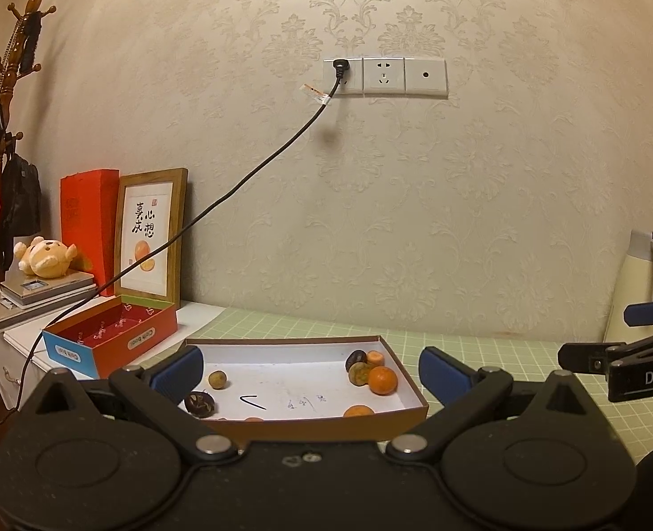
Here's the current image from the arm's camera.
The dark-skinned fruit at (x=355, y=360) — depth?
About 19.8 in

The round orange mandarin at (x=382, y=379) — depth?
About 17.4 in

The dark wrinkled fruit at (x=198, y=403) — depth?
About 14.8 in

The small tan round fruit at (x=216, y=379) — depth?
About 17.3 in

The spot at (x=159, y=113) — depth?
About 30.2 in

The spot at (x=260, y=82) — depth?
About 26.7 in

